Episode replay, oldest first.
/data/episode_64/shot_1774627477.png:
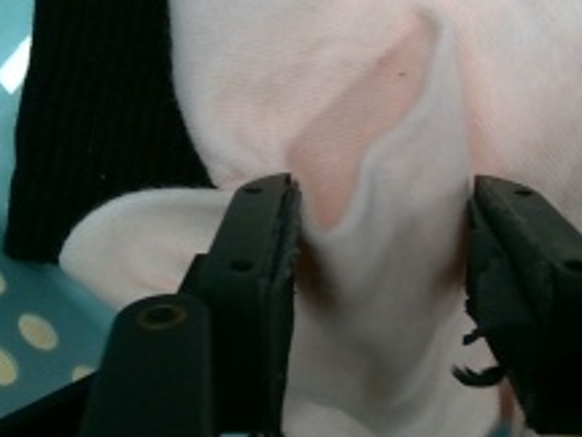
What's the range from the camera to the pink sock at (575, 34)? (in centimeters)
10.1 cm
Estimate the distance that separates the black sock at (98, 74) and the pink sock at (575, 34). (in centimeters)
9.7 cm
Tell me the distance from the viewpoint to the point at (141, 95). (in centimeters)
13.0 cm
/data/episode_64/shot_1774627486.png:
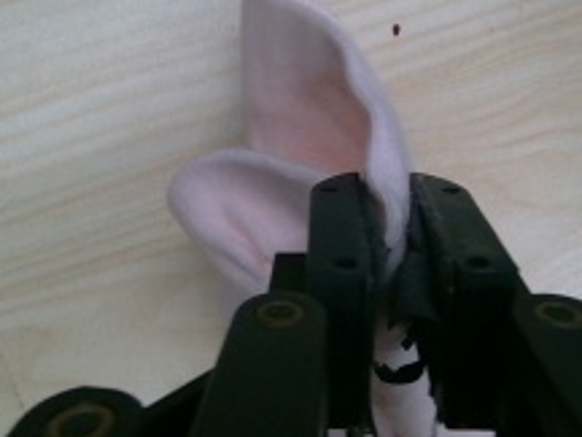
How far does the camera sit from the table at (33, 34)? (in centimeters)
16.5 cm
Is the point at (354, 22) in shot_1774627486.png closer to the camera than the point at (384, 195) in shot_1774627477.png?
No
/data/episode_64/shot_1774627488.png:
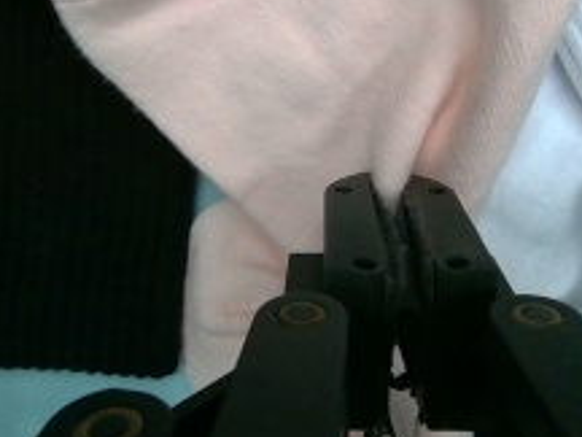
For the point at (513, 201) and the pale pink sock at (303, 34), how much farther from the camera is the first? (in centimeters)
2.1 cm
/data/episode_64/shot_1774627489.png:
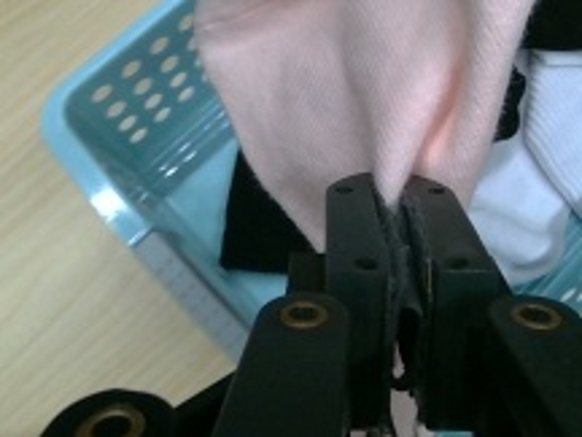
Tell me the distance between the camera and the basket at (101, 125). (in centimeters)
25.2 cm
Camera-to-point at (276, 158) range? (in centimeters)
16.6 cm
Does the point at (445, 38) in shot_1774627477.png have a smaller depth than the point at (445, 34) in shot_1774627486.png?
Yes
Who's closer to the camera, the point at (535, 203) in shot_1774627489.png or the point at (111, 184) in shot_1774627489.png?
The point at (111, 184) in shot_1774627489.png
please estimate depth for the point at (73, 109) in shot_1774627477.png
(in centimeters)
13.1 cm
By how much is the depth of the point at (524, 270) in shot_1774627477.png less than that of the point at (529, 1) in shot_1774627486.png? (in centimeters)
9.5 cm
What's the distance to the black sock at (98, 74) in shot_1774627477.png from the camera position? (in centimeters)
12.9 cm
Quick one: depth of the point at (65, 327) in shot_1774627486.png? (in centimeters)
16.7 cm
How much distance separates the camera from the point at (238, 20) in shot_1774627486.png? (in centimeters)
16.7 cm
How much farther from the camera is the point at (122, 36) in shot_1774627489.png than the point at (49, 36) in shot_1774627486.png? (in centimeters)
6.3 cm
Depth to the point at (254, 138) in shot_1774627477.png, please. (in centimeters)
9.7 cm
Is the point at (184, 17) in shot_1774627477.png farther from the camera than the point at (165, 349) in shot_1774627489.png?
No
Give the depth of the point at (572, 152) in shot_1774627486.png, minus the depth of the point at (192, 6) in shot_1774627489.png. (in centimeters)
-6.6 cm
